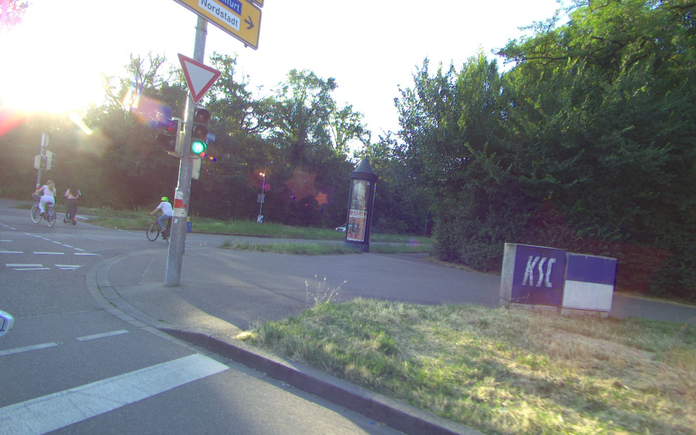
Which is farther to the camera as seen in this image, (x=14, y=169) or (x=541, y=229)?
(x=14, y=169)

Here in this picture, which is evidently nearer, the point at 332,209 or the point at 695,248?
the point at 695,248

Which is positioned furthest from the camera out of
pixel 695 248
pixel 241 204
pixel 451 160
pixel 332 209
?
pixel 332 209

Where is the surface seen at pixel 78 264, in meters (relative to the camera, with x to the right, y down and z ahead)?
(-5.94, 0.78, 7.83)

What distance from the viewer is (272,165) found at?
48.7 metres

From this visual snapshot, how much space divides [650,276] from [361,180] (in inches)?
526

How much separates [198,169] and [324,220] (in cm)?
4913

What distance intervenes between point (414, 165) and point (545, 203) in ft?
20.7

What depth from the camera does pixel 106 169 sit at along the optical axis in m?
33.6

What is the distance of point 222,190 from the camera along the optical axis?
38906 mm

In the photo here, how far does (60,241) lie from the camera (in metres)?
10.6

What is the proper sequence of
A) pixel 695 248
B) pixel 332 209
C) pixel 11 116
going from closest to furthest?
1. pixel 695 248
2. pixel 11 116
3. pixel 332 209

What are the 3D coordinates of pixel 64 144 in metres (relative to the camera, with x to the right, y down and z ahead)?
(-26.65, -7.41, 33.46)

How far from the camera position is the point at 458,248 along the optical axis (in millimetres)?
16811

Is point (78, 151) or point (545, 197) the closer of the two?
point (545, 197)

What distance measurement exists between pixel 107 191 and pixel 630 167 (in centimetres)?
4137

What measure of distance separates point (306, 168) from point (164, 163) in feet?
85.7

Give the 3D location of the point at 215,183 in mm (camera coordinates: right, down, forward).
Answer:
(-14199, -4494, 38015)

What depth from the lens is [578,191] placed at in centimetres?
1299

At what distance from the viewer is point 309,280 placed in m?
8.56

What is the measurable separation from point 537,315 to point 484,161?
8.33 metres

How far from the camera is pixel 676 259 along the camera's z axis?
12.1 m

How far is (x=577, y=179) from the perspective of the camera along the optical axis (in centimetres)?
1323
